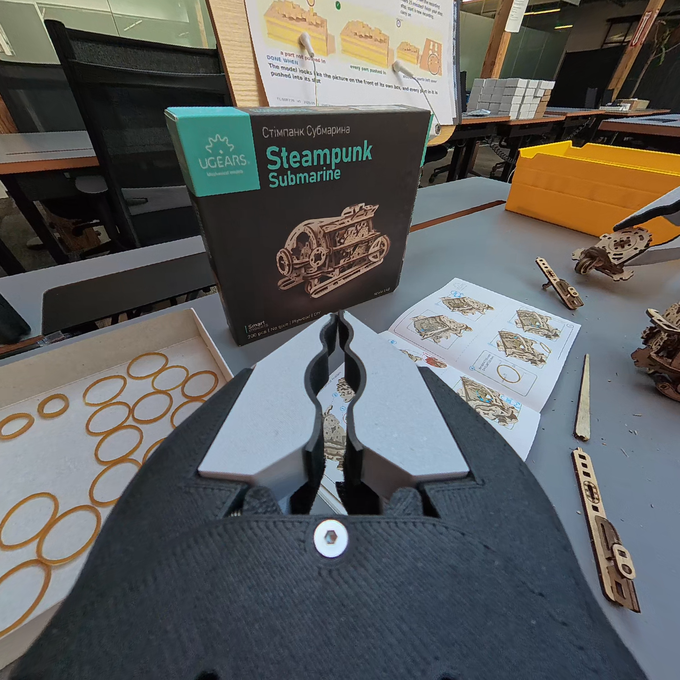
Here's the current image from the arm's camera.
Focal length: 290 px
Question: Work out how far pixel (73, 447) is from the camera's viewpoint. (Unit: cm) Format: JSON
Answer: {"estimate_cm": 19.0}

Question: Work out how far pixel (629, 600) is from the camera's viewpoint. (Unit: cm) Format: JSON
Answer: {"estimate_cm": 13.0}

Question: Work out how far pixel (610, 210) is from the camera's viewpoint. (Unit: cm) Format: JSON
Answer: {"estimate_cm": 45.1}

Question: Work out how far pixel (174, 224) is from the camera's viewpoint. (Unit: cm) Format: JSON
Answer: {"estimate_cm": 113.5}

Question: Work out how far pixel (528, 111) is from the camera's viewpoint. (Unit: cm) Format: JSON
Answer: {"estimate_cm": 265.8}

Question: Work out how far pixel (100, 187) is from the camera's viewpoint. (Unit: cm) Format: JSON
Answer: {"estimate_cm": 99.6}

